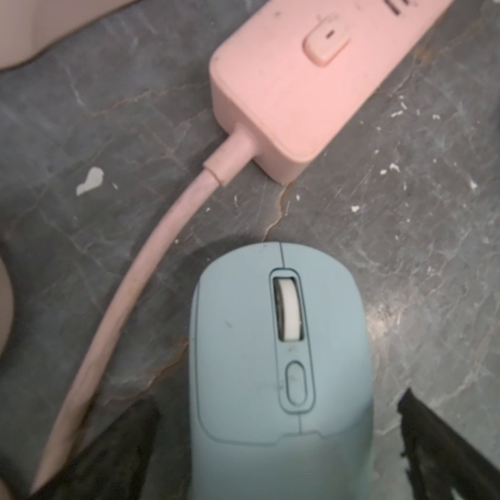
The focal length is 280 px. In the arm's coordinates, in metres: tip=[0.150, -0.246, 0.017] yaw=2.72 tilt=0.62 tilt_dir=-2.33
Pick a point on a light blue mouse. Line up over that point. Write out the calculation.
Light blue mouse: at (280, 368)
Spot straight below the gripper: (275, 410)
Offset right in the image ≈ -0.003 m
Offset up in the image ≈ 0.018 m
Image right, in the arm's axes = (cos(yaw), sin(yaw)) = (cos(2.72), sin(2.72)) = (-0.912, 0.409)
Image up, in the arm's axes = (-sin(yaw), cos(yaw)) = (-0.409, -0.912)
Move = offset right × image right + offset up × image up = -0.003 × (-0.912, 0.409) + 0.018 × (-0.409, -0.912) = (-0.005, -0.018) m
Goal = tip + move = (0.150, -0.246) + (-0.005, -0.018) = (0.145, -0.264) m
Length of the move = √((-0.005)² + (-0.018)²) = 0.019 m
Lined up before the move (within 0.02 m)? 0.019 < 0.02, so yes
